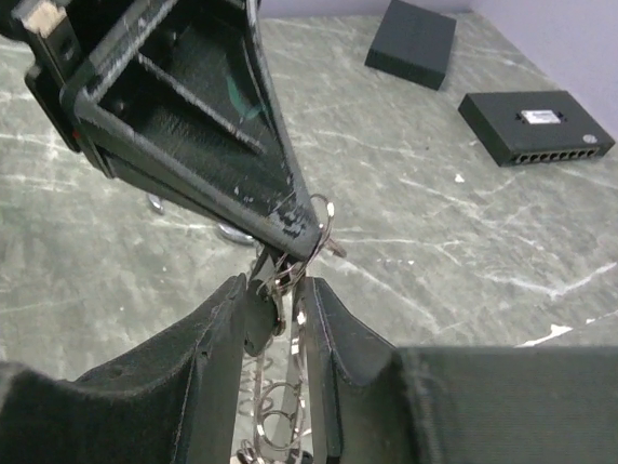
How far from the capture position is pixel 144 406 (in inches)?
2.00

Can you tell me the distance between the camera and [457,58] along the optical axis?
658 mm

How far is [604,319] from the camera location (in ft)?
1.386

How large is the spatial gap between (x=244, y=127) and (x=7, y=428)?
5.22 inches

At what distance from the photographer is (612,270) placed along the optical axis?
463 mm

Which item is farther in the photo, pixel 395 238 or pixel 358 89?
pixel 358 89

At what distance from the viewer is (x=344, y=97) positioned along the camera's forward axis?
0.549m

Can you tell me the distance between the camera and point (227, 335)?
0.107 meters

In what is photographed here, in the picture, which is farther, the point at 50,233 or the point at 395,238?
the point at 395,238

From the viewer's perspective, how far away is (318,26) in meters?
0.636

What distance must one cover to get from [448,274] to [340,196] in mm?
121

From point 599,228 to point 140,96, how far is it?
0.503 meters

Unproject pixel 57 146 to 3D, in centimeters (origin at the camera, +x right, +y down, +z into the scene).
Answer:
(-22.8, -7.8, 41.6)

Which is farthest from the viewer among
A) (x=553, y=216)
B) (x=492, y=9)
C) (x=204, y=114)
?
(x=492, y=9)

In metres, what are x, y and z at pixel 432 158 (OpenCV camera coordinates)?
(0.134, -0.080, 0.513)

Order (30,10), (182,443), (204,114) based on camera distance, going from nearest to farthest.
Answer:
1. (182,443)
2. (30,10)
3. (204,114)

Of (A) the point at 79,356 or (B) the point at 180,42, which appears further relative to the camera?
(A) the point at 79,356

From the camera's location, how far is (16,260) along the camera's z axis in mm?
342

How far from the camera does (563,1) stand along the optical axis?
0.647m

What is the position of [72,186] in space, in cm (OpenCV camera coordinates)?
(-20.2, -3.9, 39.3)

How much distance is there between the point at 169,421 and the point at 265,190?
0.329 feet

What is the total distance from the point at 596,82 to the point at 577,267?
1.030 feet

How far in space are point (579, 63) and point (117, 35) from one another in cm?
68.4
